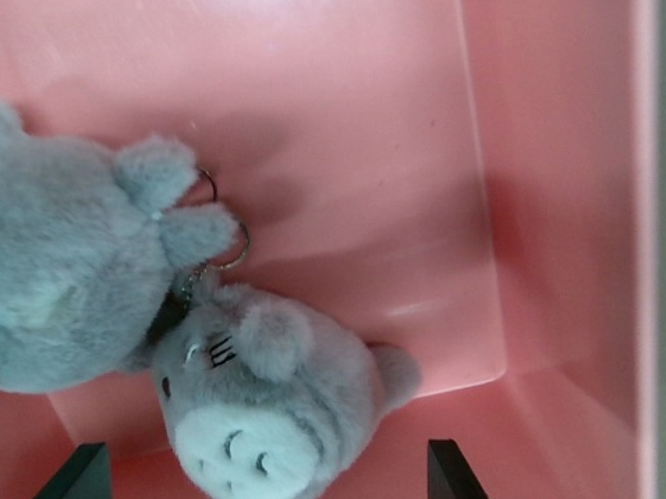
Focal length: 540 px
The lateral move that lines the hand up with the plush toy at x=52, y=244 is 6.4 centimeters left.
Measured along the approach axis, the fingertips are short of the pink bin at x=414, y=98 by 5.2 centimeters.
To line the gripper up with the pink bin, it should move 5.3 centimeters right and 11.3 centimeters up.
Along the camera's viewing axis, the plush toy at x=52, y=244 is 16.0 centimeters out.
